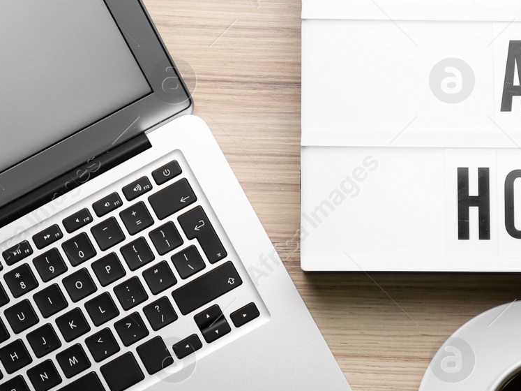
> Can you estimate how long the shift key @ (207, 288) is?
approximately 3.8 cm
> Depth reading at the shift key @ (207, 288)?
approximately 51.9 cm
